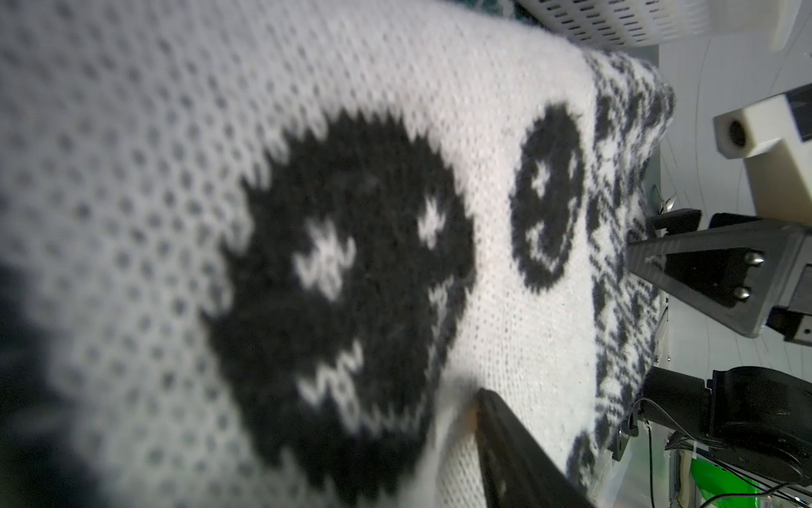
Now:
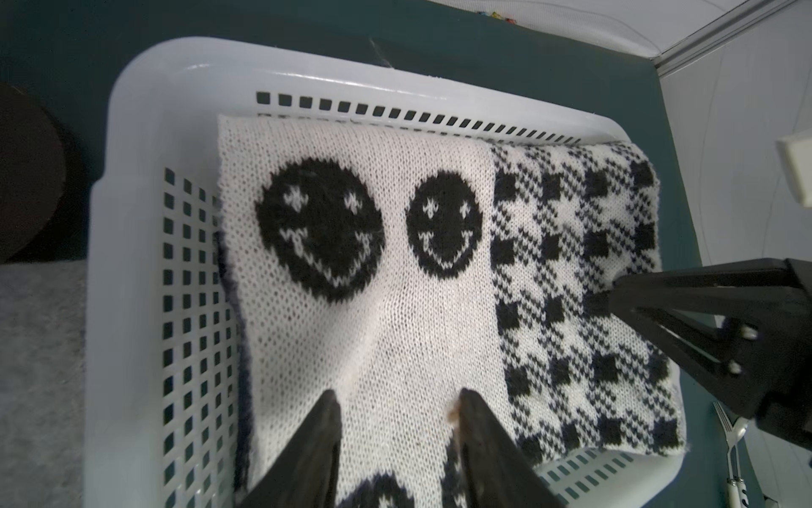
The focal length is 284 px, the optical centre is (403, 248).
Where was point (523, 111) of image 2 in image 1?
out of view
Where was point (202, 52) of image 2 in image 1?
out of view
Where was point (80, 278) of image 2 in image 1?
out of view
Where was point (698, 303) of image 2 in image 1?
moved
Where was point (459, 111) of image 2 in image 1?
out of view
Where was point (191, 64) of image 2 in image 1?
out of view
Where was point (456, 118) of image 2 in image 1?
out of view
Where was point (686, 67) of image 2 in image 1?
out of view
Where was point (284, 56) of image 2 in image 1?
out of view
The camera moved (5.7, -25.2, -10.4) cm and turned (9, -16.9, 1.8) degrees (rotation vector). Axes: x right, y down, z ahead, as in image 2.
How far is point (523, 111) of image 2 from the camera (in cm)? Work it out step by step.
Match in image 1: out of view, so can't triangulate
Depth ≈ 19.8 cm
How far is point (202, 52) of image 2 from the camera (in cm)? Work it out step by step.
Match in image 1: out of view, so can't triangulate
Depth ≈ 12.4 cm
